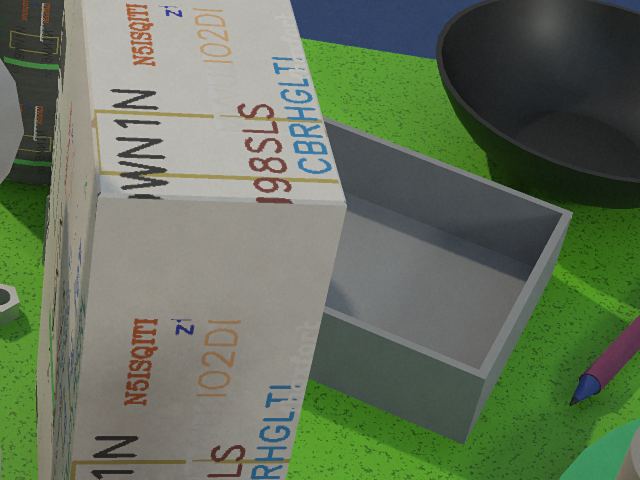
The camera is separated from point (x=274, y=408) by sixteen inches.
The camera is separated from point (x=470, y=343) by twenty-six inches.
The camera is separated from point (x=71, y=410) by sixteen inches.
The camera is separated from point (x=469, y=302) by twenty-seven inches.
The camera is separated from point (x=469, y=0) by one hundred six inches.
